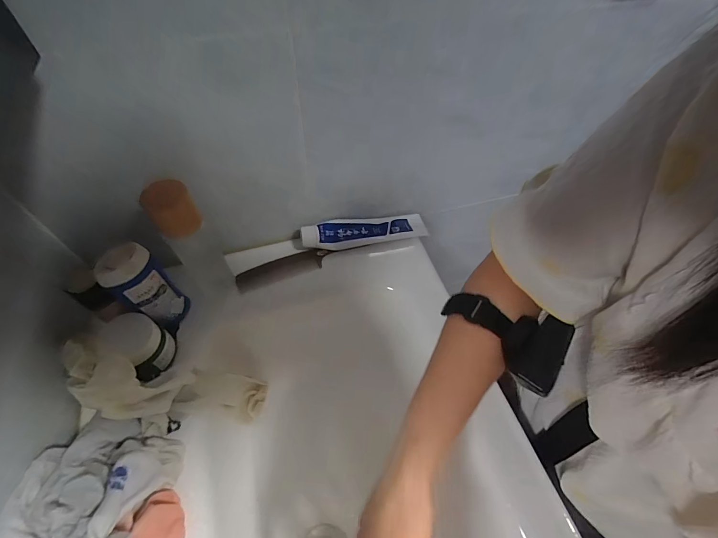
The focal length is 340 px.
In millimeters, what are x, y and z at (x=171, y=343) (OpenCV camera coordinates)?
(-230, 92, 412)

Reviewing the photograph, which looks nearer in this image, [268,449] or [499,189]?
[268,449]

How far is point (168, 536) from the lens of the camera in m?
0.304

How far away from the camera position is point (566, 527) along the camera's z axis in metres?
0.337

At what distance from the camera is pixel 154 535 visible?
29.7cm

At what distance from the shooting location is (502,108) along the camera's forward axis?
468 millimetres

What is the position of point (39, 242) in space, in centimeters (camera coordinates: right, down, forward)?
(-37.1, -3.1, 39.0)

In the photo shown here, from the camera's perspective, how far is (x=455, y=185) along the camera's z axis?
1.807 ft

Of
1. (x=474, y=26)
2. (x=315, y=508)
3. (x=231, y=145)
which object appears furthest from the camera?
(x=315, y=508)

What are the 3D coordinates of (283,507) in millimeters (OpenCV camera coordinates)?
(-98, 309, 434)

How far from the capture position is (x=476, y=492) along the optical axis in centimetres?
37.3

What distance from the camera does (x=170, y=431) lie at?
0.359m

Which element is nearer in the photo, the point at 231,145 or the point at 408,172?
the point at 231,145

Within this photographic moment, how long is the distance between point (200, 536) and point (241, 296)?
265 mm

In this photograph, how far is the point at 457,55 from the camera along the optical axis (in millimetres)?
378

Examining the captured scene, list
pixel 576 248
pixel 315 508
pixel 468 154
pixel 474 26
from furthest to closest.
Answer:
pixel 468 154 > pixel 315 508 > pixel 474 26 > pixel 576 248

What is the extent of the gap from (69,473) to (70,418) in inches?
3.22

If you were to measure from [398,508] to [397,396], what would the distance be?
0.836ft

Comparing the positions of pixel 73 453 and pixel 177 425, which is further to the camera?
pixel 177 425

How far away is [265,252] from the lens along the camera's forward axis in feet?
1.657

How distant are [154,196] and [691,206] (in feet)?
1.313

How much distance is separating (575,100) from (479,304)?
1.285ft

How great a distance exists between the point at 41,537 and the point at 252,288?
0.969 feet
